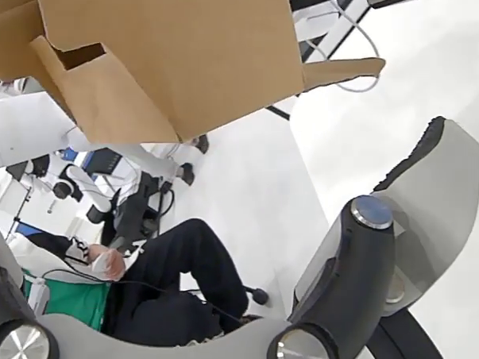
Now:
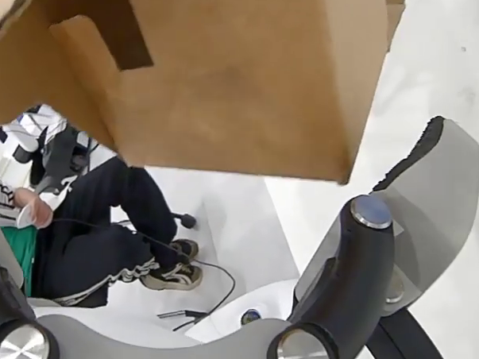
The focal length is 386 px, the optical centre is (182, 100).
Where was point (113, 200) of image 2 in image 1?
[184, 266]
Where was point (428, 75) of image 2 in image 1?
out of view
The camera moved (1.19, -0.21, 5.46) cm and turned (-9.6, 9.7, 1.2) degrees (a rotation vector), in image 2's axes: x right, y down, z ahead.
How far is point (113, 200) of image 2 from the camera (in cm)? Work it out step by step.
Match in image 1: (184, 266)
Lens distortion: small
Corrected for the turn = (184, 266) rotated by (9.6, -9.7, -1.2) degrees = (122, 196)
Disparity in x = 122 - 113 = 9 px, too small to triangulate
Depth by eye ≈ 125.2 cm
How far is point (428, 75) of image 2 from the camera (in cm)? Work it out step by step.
Match in image 1: out of view, so can't triangulate
Depth by eye ≈ 30.8 cm
